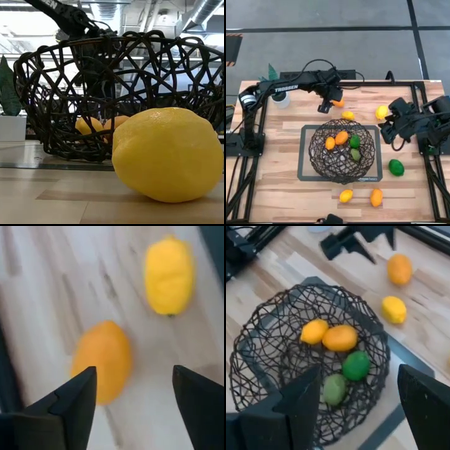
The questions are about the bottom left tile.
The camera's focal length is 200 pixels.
left or right from the gripper to the orange fruit at (x=100, y=361) = left
remaining stroke from the jaw tips to the yellow fruit at (x=168, y=277) (inches) = 3
tool-frame planar TCP move to the yellow fruit at (x=168, y=277) (inches) = 1 to the right, then 2 up
